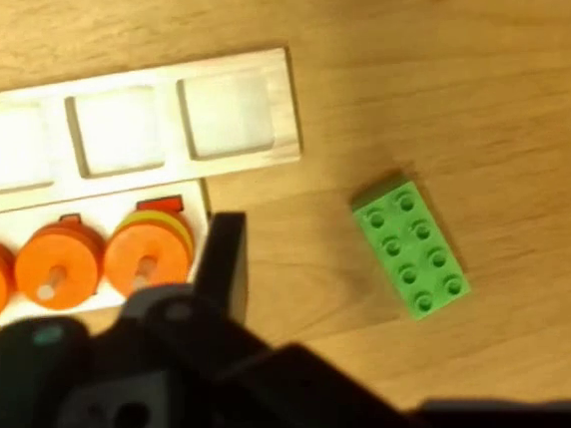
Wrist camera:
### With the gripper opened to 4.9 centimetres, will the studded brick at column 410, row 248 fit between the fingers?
Yep.

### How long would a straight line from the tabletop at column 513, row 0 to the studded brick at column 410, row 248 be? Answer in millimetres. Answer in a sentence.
Going straight from the tabletop at column 513, row 0 to the studded brick at column 410, row 248 covers 129 millimetres.

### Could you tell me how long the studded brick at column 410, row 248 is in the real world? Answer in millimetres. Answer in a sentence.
The estimate for the length of the studded brick at column 410, row 248 is 67 millimetres.

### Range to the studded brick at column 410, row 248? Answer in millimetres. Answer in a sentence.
From the lens, the studded brick at column 410, row 248 is about 347 millimetres away.

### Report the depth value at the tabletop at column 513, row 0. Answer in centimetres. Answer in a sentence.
The camera is separated from the tabletop at column 513, row 0 by 35.2 centimetres.

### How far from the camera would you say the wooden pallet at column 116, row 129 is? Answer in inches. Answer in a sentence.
The range from the camera to the wooden pallet at column 116, row 129 is 13.4 inches.

